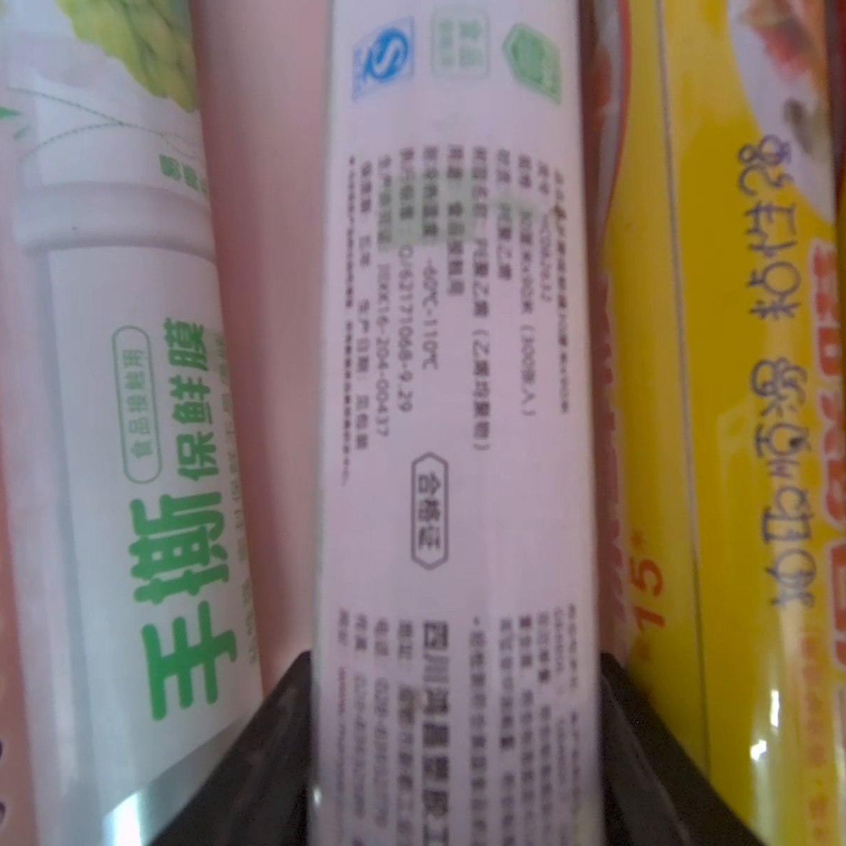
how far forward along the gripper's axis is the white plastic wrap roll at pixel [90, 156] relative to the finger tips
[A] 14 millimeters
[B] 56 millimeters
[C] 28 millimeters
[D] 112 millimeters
B
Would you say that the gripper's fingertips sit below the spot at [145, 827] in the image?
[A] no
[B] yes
A
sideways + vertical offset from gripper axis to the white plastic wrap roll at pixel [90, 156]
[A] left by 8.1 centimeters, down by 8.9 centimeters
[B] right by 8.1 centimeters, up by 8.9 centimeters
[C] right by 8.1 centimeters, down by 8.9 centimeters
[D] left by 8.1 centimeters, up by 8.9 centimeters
D
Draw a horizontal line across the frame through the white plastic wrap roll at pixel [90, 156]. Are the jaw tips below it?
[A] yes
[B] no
A
